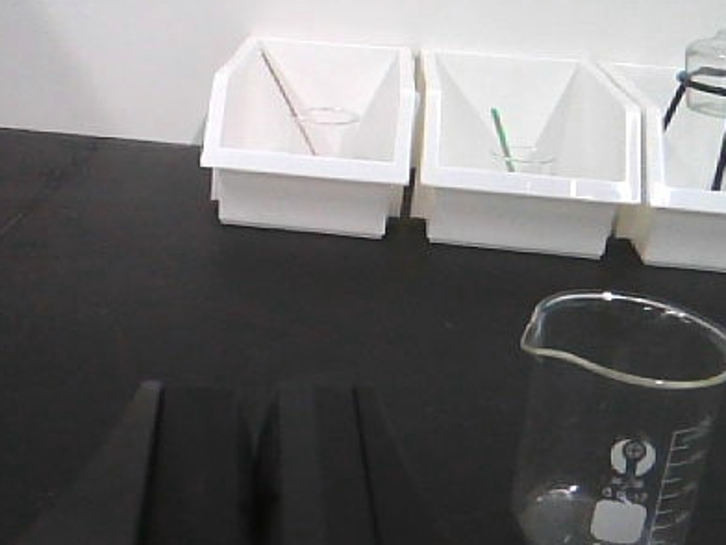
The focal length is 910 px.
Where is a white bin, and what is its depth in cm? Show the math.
Position in the image: (299, 173)
Edges: (207, 128), (410, 144)
Size in pixels = sqrt((410 - 207)^2 + (144 - 128)^2) = 204 px
True size: about 15.0 cm
Distance from the camera = focal length * true size / size in pixels = 910 * 15.0 / 204 = 66.9 cm
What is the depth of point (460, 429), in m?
0.47
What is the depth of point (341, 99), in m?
0.86
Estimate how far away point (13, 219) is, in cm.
70.8
